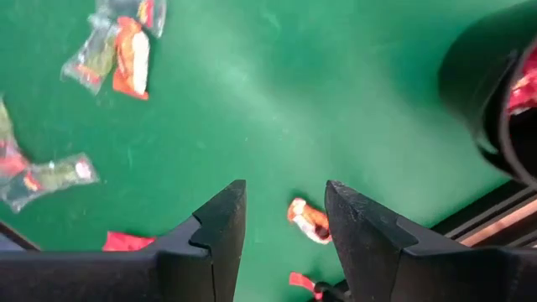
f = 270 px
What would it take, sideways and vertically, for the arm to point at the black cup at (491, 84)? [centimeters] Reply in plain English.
I'd say 12.7 cm to the right and 3.5 cm up.
